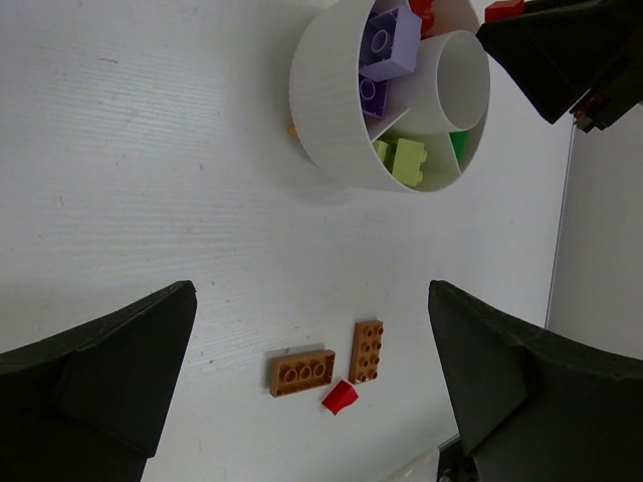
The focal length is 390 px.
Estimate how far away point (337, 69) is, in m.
0.239
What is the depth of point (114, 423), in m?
0.095
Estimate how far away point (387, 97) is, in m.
0.260
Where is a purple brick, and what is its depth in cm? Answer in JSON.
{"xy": [374, 92], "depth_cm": 25.3}
